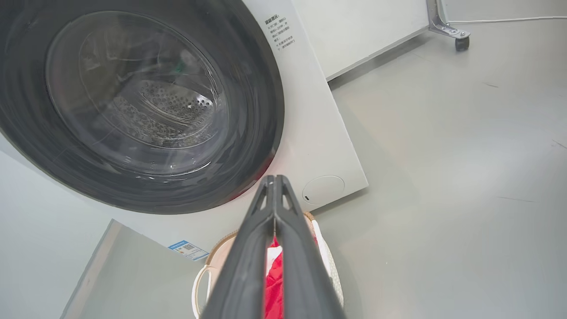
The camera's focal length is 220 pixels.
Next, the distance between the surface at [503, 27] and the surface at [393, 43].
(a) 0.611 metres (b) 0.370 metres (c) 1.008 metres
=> b
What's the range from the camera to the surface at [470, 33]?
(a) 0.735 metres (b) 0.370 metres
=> a
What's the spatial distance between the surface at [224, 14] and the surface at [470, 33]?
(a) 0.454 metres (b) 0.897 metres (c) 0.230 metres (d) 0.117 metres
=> b
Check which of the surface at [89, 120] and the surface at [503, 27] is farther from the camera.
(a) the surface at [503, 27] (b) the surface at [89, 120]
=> a
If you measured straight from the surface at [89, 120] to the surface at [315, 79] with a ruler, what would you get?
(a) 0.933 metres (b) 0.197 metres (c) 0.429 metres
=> c
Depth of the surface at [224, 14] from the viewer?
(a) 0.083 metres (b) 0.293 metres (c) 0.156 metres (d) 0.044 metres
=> b
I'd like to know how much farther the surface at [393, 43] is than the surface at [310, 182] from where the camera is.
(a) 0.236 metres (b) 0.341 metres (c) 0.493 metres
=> b
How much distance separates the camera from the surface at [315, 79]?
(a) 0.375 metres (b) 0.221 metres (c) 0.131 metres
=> a
